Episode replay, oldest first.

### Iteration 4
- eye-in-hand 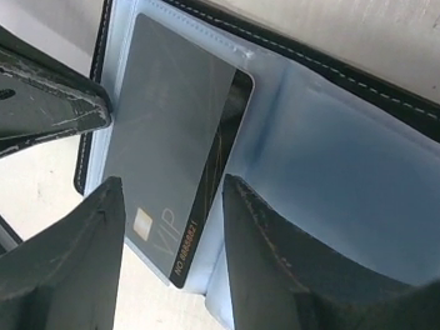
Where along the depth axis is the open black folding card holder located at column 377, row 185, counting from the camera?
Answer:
~5.4 inches.
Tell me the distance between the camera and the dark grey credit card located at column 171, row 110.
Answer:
~6.7 inches.
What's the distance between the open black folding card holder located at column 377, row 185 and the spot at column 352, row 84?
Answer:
~1.1 inches.

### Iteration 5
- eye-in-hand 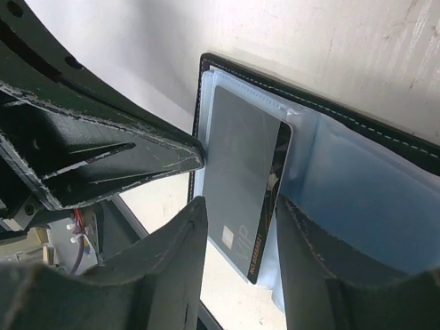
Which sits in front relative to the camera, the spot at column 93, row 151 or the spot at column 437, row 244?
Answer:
The spot at column 437, row 244.

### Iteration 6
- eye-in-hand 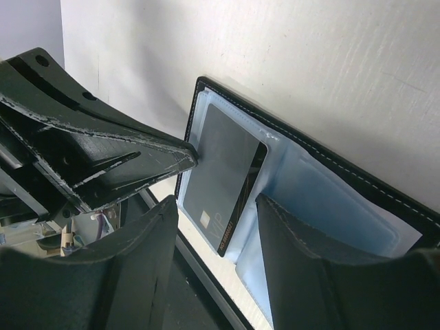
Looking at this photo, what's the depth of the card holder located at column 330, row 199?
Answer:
~4.5 inches.
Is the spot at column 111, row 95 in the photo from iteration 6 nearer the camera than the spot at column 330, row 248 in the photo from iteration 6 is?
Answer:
No.
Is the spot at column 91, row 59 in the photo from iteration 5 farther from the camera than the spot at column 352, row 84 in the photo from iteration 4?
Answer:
Yes.
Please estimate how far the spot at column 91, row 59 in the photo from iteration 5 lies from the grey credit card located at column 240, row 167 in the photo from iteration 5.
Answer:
~9.6 inches.
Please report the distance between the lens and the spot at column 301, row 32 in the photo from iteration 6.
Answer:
~4.8 inches.
